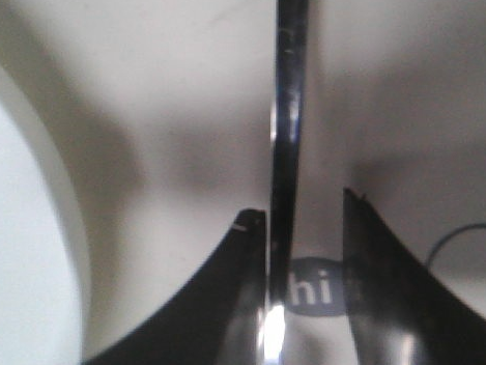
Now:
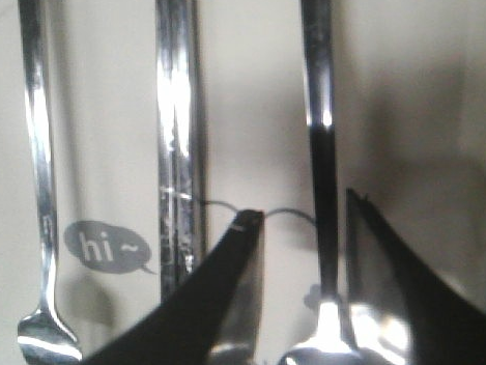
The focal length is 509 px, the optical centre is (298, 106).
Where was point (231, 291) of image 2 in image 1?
on the gripper
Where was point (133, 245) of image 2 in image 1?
hidden
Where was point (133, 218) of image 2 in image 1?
hidden
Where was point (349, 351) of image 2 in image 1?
out of view
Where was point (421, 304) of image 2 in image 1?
on the gripper
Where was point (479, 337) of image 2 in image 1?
on the gripper
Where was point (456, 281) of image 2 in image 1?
on the gripper
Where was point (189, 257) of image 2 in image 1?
on the gripper
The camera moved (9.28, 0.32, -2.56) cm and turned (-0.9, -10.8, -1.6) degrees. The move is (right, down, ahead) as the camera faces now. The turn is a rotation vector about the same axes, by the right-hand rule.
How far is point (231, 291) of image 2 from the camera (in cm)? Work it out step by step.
In image 1: it moves with the camera, so can't triangulate
Depth ≈ 9.6 cm
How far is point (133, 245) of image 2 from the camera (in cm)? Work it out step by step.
In image 1: hidden, so can't triangulate
Depth ≈ 16.0 cm
